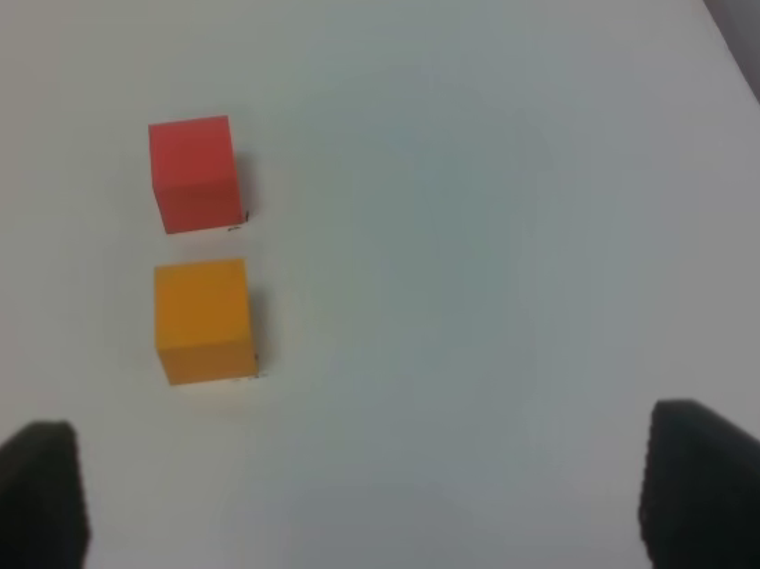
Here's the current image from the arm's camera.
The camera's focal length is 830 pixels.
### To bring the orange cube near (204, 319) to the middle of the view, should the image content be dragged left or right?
right

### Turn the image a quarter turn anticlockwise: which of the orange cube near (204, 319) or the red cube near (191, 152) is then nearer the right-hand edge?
the orange cube

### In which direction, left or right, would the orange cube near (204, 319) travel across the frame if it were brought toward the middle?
right

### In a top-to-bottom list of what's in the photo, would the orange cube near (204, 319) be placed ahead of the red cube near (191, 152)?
no

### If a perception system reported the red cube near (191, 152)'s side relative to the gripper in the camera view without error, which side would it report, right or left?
left

